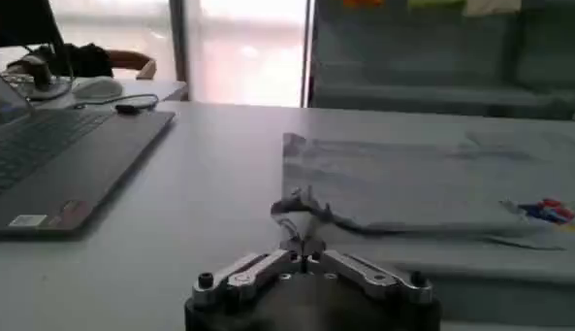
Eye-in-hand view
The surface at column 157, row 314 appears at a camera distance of 215 mm.
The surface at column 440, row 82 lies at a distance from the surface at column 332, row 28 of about 534 mm.
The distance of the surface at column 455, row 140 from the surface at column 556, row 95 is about 992 mm.
